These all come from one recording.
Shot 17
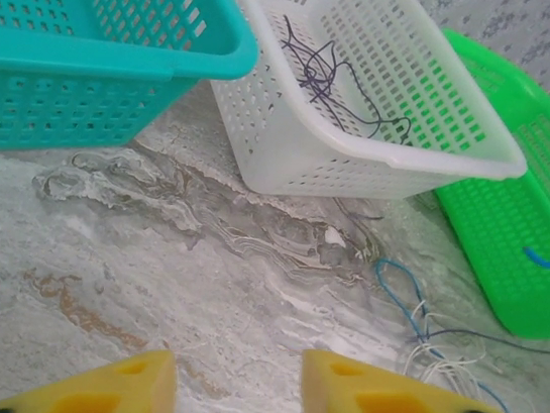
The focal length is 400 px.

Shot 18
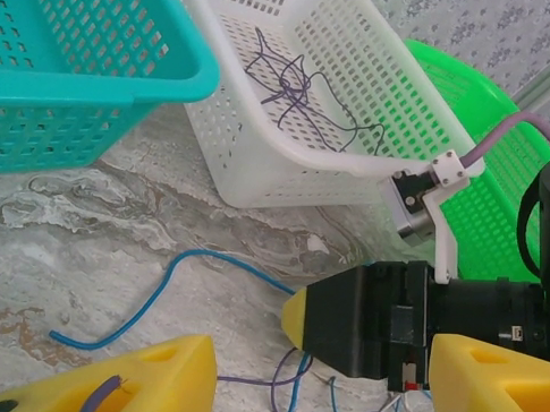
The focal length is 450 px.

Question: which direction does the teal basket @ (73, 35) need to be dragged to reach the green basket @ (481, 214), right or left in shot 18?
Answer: Right.

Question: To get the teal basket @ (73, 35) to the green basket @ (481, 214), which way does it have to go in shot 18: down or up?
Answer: Down.

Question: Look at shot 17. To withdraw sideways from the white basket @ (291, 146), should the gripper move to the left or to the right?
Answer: Left.

